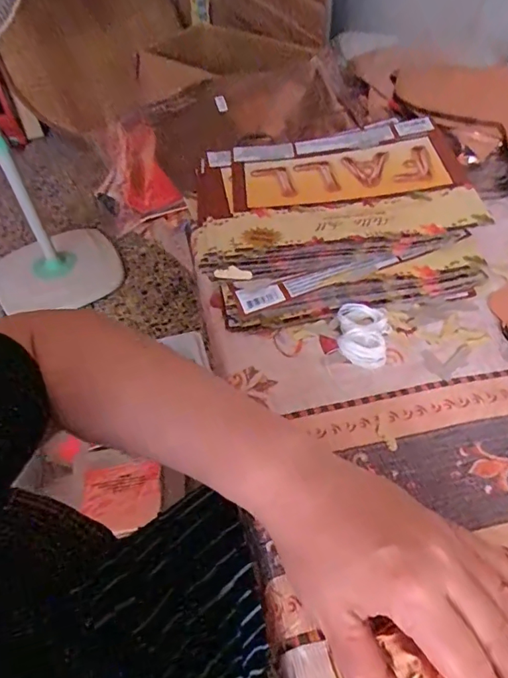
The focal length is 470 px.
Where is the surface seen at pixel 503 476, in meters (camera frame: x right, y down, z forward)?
(0.147, 0.081, 0.279)

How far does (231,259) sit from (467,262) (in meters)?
0.179

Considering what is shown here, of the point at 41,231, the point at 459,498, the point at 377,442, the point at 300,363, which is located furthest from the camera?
the point at 41,231

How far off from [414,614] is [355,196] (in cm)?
29.8

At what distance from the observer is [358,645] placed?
8.36 inches

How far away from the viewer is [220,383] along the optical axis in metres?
0.299

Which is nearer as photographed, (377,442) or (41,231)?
(377,442)

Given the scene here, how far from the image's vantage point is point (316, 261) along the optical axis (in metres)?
0.356

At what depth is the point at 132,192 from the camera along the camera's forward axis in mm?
623

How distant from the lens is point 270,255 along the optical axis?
0.357 metres

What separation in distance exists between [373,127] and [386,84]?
111 millimetres

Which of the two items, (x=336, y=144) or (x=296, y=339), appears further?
(x=336, y=144)

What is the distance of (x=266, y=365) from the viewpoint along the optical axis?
340mm

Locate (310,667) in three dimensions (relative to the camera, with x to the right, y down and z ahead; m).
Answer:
(0.027, 0.157, 0.226)

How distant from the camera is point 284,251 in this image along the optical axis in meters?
0.357

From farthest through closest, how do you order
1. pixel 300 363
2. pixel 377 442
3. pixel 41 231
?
1. pixel 41 231
2. pixel 300 363
3. pixel 377 442

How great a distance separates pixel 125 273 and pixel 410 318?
122.6cm

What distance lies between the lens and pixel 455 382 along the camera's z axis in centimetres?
32.2

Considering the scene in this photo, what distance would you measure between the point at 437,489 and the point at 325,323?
141mm

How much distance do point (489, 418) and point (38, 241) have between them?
1.392 meters

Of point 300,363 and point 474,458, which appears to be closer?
point 474,458

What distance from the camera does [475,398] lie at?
31.3 centimetres

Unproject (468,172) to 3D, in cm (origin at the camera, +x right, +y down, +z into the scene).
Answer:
(20.5, -15.9, 45.1)
